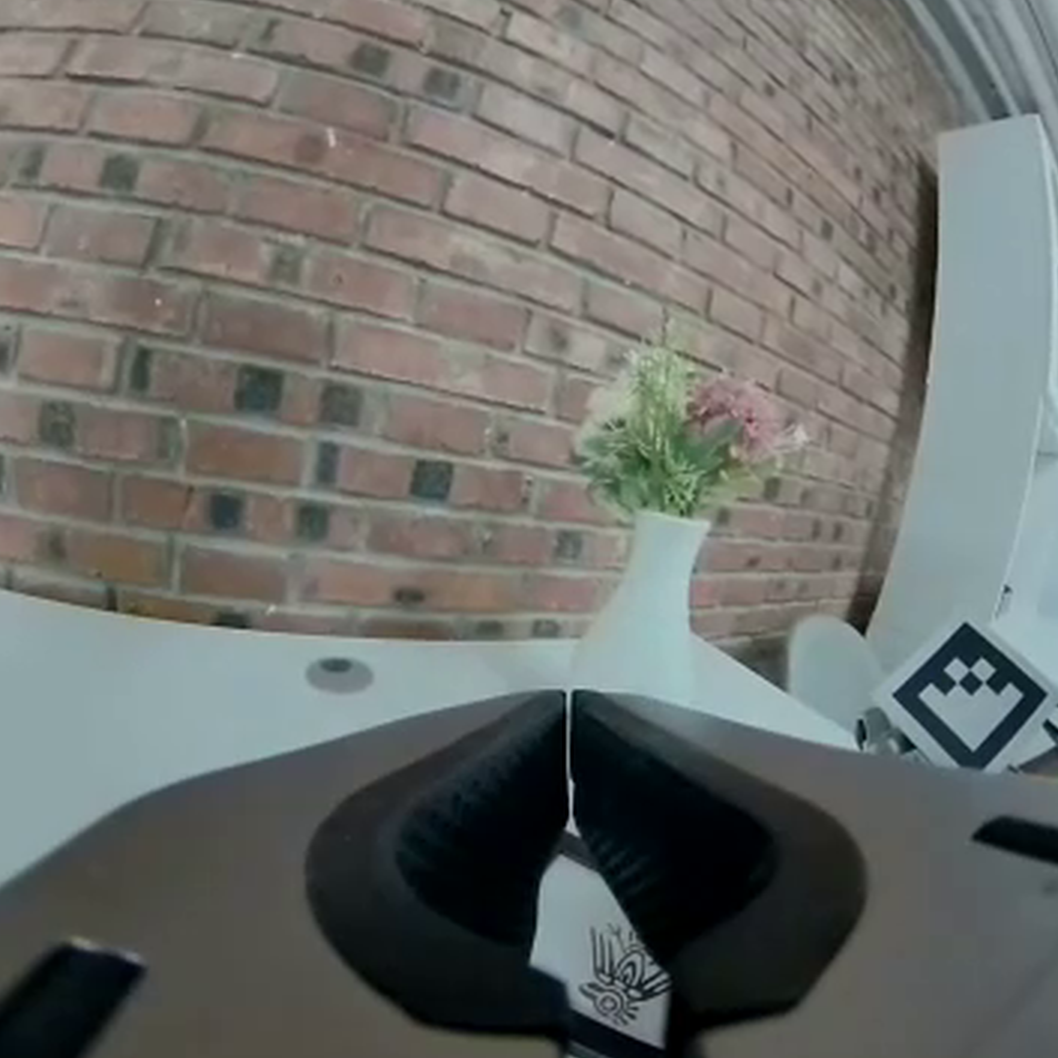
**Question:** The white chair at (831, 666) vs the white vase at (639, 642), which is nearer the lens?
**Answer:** the white vase

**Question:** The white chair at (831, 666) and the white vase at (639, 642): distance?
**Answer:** 23.5 inches

